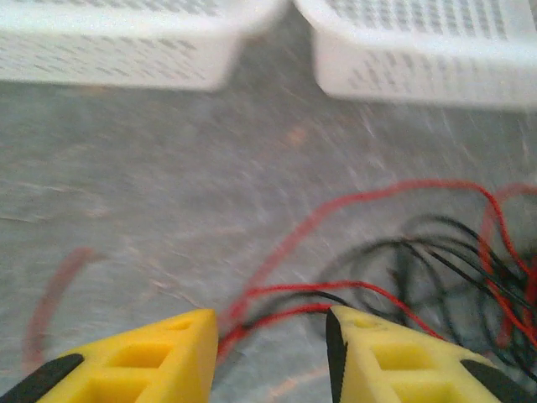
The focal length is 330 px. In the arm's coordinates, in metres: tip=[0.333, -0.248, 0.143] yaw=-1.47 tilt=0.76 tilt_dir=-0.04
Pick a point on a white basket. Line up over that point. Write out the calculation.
White basket: pixel (96, 45)
Where the gripper would land: (245, 312)
Gap right in the picture ≈ -0.091 m
Gap up in the picture ≈ 0.149 m
Picture right, in the arm's axes = (cos(yaw), sin(yaw)) = (cos(-1.47), sin(-1.47)) = (0.101, -0.995)
Picture up, in the arm's axes = (-sin(yaw), cos(yaw)) = (0.995, 0.101)
Move = gap right × picture right + gap up × picture up = -0.091 × (0.101, -0.995) + 0.149 × (0.995, 0.101) = (0.139, 0.106) m
Target = tip + move = (0.333, -0.248) + (0.139, 0.106) = (0.472, -0.142) m
Distance to move = √(0.139² + 0.106²) = 0.175 m
Lined up before the move (within 0.02 m)? 0.175 ≥ 0.02, so no
